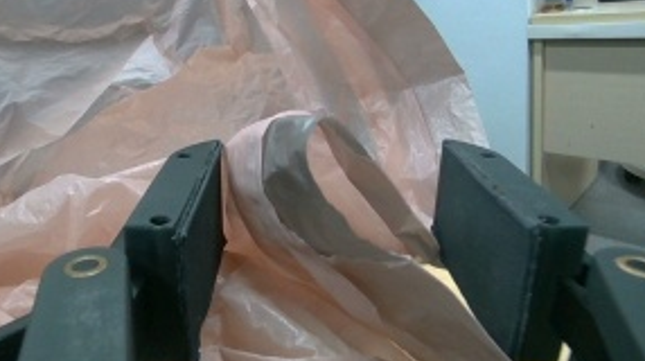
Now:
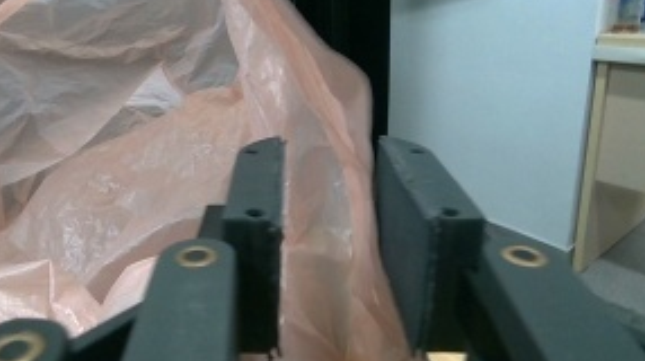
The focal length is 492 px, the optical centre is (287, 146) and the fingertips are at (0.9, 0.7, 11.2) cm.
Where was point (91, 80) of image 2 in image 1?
[85, 61]
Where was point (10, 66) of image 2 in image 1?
out of view
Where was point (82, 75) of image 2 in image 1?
[76, 58]
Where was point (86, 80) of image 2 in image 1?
[80, 62]
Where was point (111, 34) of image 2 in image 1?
[97, 13]
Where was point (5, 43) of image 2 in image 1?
out of view
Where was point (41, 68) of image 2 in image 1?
[34, 58]
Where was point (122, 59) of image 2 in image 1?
[116, 37]
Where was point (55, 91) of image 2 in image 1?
[45, 77]
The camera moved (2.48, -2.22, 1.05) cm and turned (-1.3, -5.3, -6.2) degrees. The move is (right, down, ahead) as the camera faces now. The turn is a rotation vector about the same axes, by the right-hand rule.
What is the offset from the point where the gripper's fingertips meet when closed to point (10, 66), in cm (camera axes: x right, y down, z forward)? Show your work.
Match in image 1: out of view, so can't triangulate
Depth ≈ 20.4 cm
Right of the camera = (x - centre x) * depth / focal length = (10 - 287) * 20.4 / 492 = -11.5 cm
Down from the camera = (y - centre y) * depth / focal length = (66 - 146) * 20.4 / 492 = -3.3 cm
From the fingertips = (right, down, depth) - fingertips = (-11.5, -3.3, 20.4) - (0.9, 0.7, 11.2) = (-12.4, -4.0, 9.2) cm
Between the fingers? no
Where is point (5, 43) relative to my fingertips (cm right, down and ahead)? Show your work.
Match in image 1: out of view, so can't triangulate
Depth ≈ 20.3 cm
Right of the camera = (x - centre x) * depth / focal length = (5 - 287) * 20.3 / 492 = -11.6 cm
Down from the camera = (y - centre y) * depth / focal length = (43 - 146) * 20.3 / 492 = -4.2 cm
From the fingertips = (right, down, depth) - fingertips = (-11.6, -4.2, 20.3) - (0.9, 0.7, 11.2) = (-12.5, -4.9, 9.1) cm
Between the fingers? no
